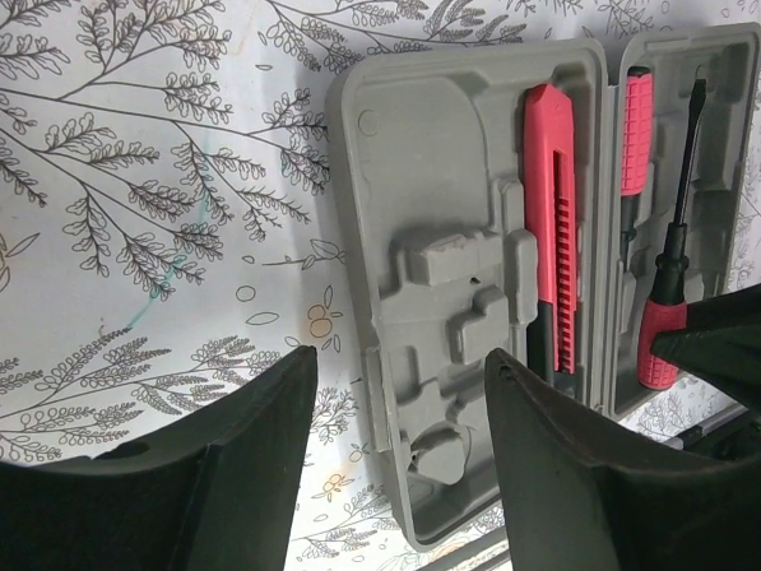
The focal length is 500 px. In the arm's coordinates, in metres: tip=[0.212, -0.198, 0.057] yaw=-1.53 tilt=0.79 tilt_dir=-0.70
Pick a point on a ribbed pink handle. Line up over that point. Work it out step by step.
Ribbed pink handle: pixel (655, 374)
Going straight down, the gripper lands at: (328, 310)
Error right in the image: about 0.178 m
Error up in the image: about -0.062 m
Image right, in the arm's axes = (cos(yaw), sin(yaw)) = (cos(-1.53), sin(-1.53)) = (0.041, -0.999)
Image up, in the arm's axes = (-sin(yaw), cos(yaw)) = (0.999, 0.041)
Move = error right * image right + error up * image up = 0.178 * (0.041, -0.999) + (-0.062) * (0.999, 0.041) = (-0.055, -0.180) m
Target = tip + move = (0.212, -0.198) + (-0.055, -0.180) = (0.157, -0.378) m
Length of the move = sqrt((-0.055)^2 + (-0.180)^2) = 0.188 m
Lined up already (within 0.02 m)? 0.188 >= 0.02, so no
